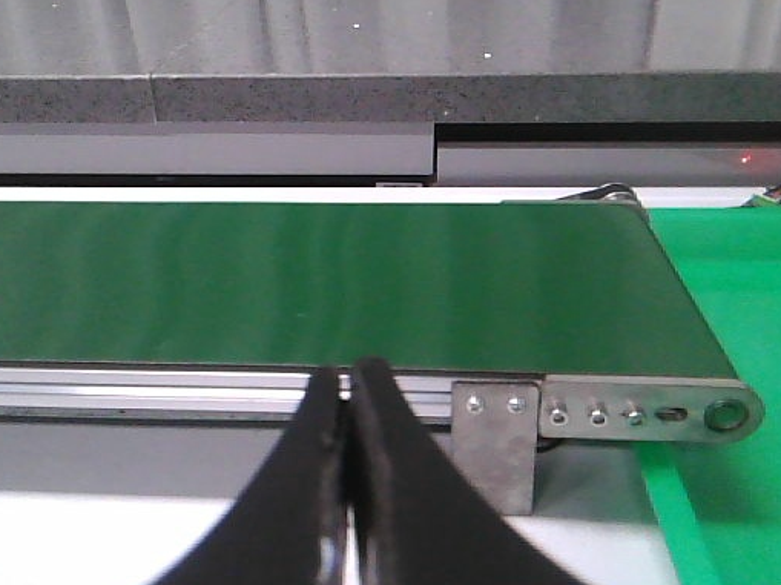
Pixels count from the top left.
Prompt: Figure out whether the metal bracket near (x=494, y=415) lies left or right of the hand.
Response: For the metal bracket near (x=494, y=415), it's right.

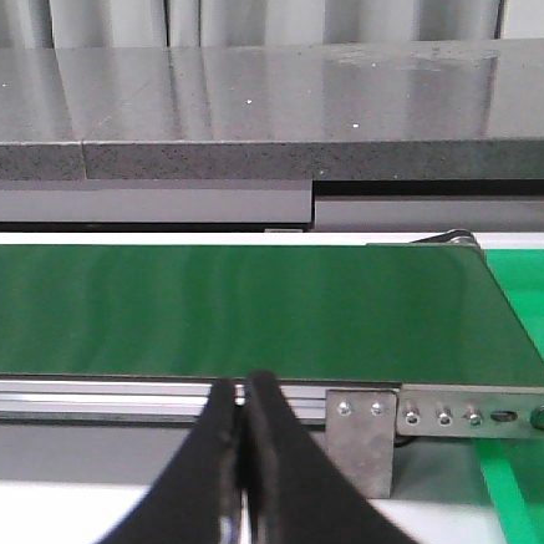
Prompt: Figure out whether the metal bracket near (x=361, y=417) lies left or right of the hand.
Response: For the metal bracket near (x=361, y=417), it's right.

